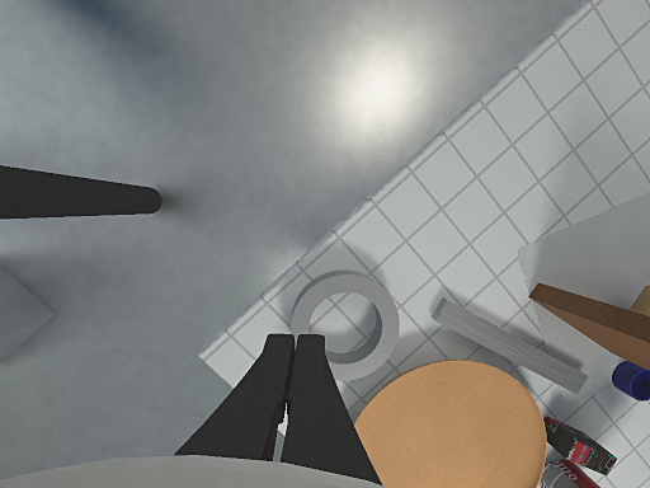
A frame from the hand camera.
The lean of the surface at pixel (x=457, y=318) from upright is 90°.
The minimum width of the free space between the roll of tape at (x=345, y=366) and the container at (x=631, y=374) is 291mm.
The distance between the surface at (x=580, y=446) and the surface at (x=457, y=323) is 191mm.
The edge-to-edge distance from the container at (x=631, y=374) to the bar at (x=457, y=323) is 45mm.
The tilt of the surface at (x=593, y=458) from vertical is 89°.
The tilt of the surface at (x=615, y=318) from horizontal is 90°.
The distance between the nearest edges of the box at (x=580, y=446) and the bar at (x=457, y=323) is 41mm.
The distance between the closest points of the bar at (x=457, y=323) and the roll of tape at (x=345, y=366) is 45mm.
